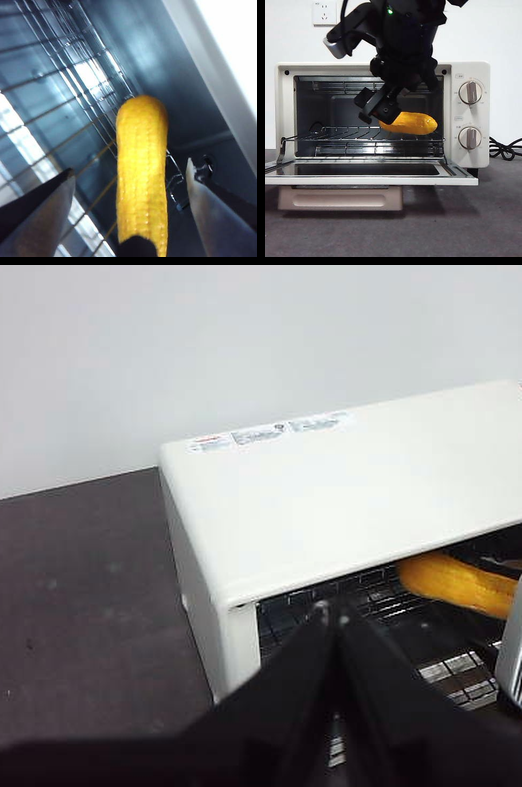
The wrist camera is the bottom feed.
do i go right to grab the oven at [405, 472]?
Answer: Yes.
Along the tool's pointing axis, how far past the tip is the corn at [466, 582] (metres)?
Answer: 0.276 m.
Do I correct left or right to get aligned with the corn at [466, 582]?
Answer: Right.
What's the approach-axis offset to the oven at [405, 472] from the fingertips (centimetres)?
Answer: 35.1 cm.
